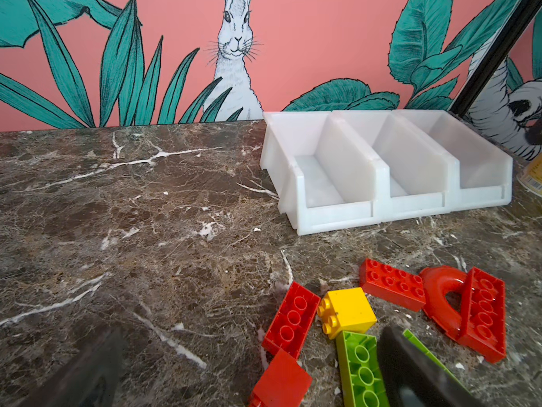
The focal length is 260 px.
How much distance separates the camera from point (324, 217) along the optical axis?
33.0cm

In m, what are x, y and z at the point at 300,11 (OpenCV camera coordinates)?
(0.051, -0.320, 0.462)

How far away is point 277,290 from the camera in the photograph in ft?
0.97

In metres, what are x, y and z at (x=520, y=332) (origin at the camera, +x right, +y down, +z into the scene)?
(0.278, 0.135, 0.329)

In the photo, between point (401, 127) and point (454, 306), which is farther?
point (401, 127)

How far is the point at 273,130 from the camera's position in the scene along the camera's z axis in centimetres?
36.4

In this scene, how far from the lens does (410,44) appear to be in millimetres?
597

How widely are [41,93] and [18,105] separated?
4.1 centimetres

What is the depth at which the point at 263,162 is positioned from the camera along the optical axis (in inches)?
16.39

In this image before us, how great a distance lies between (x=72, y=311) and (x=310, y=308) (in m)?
0.23

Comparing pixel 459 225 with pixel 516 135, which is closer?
pixel 459 225

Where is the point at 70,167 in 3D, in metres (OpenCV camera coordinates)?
(-0.288, -0.048, 0.351)

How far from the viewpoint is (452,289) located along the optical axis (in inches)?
13.39

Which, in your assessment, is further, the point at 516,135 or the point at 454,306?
the point at 516,135

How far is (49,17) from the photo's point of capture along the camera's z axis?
1.095 feet

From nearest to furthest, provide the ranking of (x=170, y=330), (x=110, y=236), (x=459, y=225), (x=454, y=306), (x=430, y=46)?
(x=170, y=330) → (x=110, y=236) → (x=454, y=306) → (x=459, y=225) → (x=430, y=46)

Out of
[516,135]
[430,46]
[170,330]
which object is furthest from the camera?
[516,135]

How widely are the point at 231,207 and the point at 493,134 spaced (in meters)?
0.74

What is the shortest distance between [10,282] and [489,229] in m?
0.62

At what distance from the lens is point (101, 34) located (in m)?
0.37

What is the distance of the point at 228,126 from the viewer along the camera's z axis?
0.50 metres

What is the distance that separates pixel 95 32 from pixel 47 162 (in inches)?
7.71

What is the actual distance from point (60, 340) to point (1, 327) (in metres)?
0.05
